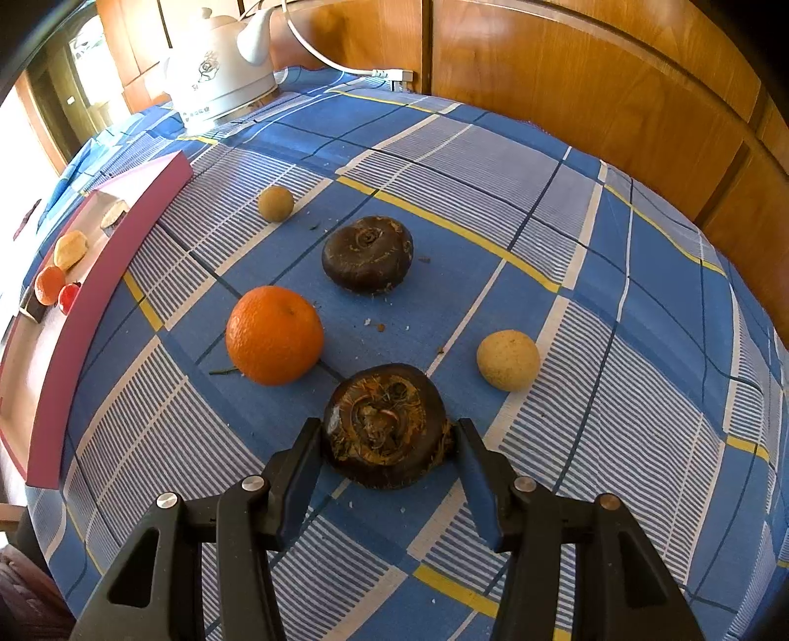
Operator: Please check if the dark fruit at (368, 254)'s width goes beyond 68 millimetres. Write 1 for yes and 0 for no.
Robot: 0
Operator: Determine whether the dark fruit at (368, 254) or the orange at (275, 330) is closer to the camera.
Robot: That would be the orange.
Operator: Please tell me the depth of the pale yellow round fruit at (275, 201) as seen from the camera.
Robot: 162 millimetres, roughly.
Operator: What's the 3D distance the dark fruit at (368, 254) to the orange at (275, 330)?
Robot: Looks like 56 millimetres.
